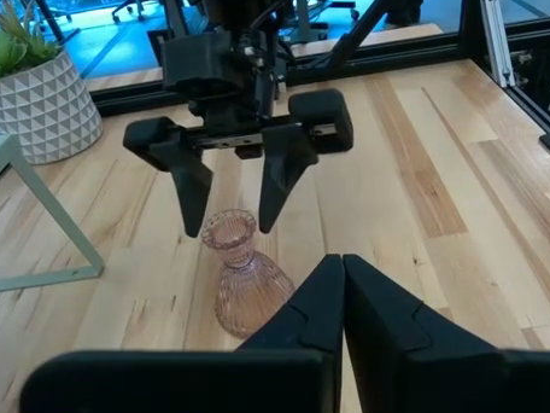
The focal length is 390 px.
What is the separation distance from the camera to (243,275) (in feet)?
0.981

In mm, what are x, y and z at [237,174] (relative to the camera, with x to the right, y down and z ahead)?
(-46, -39, 487)

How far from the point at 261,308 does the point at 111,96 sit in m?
0.559

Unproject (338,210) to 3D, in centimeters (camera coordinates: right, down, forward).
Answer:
(6.6, 0.4, 40.3)

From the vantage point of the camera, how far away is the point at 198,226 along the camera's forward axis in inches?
13.45

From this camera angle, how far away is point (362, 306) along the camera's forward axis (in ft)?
0.256

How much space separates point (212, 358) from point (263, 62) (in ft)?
0.950

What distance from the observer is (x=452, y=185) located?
1.303 feet

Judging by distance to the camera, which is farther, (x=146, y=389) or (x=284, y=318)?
(x=284, y=318)

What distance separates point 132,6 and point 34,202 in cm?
463.2

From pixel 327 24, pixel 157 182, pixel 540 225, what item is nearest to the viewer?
pixel 540 225

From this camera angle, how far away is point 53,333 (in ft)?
1.170

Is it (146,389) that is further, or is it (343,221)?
(343,221)

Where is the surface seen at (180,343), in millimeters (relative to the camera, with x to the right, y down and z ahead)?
(-76, 111, 323)

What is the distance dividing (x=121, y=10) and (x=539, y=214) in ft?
16.267

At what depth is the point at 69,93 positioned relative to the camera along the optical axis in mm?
570

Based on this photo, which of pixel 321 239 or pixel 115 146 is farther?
pixel 115 146

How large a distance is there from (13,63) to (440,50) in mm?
617

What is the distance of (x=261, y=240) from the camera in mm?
391

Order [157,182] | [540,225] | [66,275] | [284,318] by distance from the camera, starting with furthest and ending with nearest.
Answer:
[157,182]
[66,275]
[540,225]
[284,318]

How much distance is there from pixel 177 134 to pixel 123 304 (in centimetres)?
16.5

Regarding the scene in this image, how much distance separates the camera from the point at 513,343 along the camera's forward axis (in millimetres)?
263

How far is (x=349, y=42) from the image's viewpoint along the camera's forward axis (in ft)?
2.001
